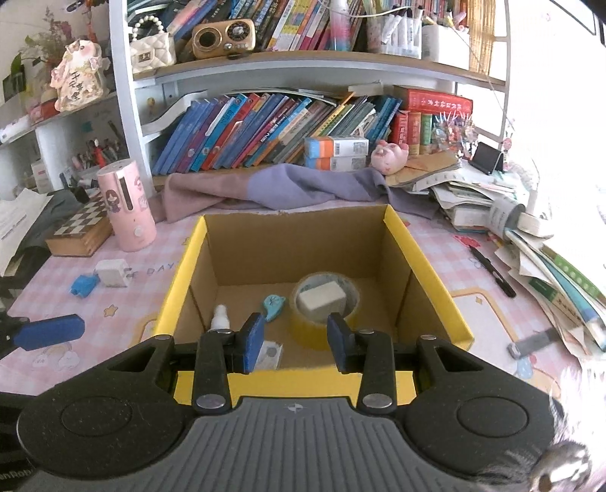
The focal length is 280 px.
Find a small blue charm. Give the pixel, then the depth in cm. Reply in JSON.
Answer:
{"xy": [274, 306], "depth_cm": 35.6}

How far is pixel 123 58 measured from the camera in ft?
1.431

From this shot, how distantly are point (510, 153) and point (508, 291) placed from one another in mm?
475

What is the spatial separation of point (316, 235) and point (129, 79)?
1.836 feet

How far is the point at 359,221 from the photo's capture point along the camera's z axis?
35.3 centimetres

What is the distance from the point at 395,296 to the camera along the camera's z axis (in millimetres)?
327

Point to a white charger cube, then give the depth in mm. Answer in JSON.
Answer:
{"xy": [111, 272], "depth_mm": 388}

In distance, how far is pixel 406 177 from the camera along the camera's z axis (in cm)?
59.8

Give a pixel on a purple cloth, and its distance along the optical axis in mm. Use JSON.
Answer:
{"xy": [288, 186], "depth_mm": 592}

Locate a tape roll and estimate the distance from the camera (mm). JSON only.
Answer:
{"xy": [303, 329], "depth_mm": 303}

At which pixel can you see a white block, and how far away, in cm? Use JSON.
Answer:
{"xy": [321, 300], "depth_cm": 32.1}

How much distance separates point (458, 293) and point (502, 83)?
0.586 meters

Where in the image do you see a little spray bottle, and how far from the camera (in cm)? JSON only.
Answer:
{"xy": [221, 318], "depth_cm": 32.4}

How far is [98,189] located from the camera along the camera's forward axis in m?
0.731

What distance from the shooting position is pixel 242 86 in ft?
2.443

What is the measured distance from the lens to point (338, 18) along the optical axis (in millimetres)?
463

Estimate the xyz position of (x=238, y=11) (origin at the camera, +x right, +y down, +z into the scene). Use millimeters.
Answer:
(-128, -564, 474)

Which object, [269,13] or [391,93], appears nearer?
[269,13]

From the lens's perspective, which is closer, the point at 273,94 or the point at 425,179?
the point at 425,179

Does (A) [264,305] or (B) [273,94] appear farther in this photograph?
(B) [273,94]

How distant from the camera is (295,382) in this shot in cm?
17.6

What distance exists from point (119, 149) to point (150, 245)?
486mm

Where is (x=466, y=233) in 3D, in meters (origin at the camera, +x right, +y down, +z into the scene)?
(0.352, -0.039, 0.499)
